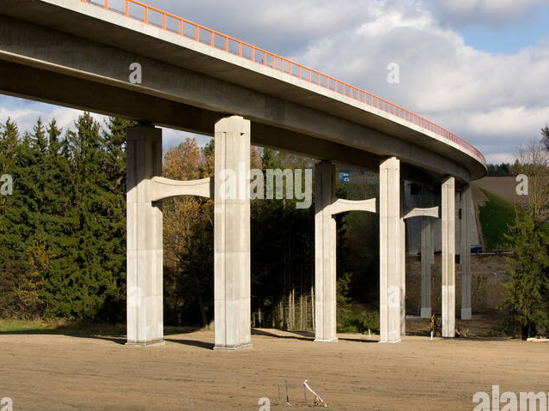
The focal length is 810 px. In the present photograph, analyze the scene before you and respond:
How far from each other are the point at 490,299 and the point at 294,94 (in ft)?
145

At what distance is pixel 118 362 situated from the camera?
91.8 ft

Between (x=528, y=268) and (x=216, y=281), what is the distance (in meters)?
24.2

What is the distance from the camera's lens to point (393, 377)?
84.4 ft

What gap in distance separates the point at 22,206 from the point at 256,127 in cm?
2774

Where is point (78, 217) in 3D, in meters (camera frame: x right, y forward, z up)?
(-13.61, 56.29, -0.84)

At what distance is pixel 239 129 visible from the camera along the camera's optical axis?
110ft

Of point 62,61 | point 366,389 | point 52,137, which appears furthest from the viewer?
point 52,137

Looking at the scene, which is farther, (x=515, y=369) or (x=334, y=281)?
(x=334, y=281)

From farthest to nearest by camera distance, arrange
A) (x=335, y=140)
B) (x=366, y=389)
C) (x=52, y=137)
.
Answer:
(x=52, y=137) → (x=335, y=140) → (x=366, y=389)

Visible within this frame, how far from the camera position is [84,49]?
27.3 metres

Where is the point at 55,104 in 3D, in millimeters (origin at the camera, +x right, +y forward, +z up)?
(-8096, 30030, 3741)

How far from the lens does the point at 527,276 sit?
49.9 m

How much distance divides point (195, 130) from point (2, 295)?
30.2 meters

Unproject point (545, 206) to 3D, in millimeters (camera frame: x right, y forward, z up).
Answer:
(22432, 67650, -83)

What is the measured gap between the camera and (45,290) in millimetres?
57003

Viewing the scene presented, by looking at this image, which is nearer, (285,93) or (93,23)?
(93,23)

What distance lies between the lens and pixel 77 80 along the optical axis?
30.1 m

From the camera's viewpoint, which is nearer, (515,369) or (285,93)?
(515,369)

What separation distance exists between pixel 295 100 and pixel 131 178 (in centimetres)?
809

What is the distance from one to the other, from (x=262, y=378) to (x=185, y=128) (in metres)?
14.7

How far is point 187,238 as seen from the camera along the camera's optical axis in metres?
58.4

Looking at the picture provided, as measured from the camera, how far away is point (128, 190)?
114ft
